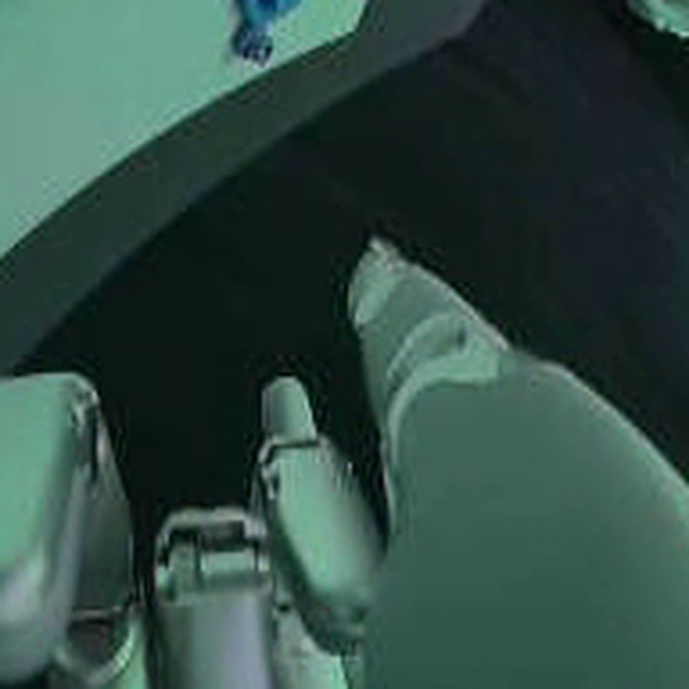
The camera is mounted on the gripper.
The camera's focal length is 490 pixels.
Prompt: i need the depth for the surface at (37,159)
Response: 21.4cm

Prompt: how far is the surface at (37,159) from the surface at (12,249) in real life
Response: 4.8cm

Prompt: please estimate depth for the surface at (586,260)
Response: 113.3cm

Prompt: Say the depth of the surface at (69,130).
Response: 22.3cm

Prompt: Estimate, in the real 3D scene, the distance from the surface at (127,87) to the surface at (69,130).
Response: 3.6cm

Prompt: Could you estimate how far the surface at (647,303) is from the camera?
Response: 120.2cm

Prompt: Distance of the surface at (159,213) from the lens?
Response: 36.6cm

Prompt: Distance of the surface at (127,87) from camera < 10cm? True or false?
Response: false

